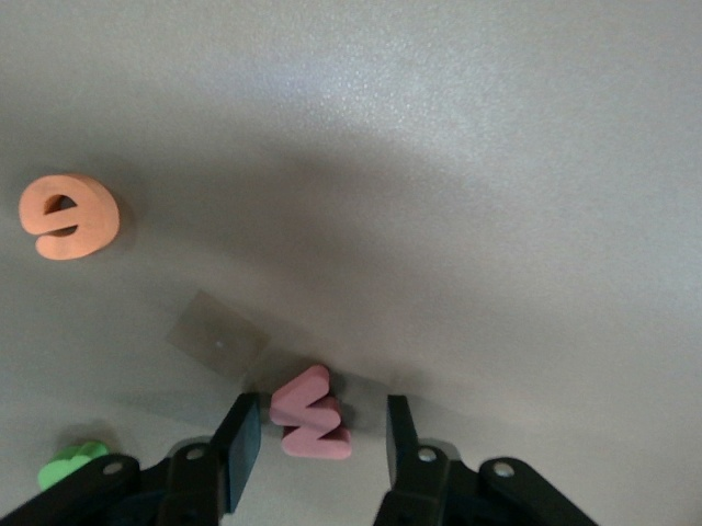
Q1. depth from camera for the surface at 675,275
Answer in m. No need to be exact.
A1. The camera is 0.15 m from the surface at 675,275.

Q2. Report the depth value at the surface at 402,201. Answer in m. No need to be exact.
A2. Roughly 0.14 m.

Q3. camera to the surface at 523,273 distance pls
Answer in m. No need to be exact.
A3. Somewhere near 0.15 m.

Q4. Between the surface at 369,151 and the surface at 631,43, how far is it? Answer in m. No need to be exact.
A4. The distance is about 0.09 m.

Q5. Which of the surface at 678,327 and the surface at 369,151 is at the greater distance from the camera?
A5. The farther one is the surface at 678,327.

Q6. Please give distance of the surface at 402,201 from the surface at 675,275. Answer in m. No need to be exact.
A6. It comes to 0.10 m.

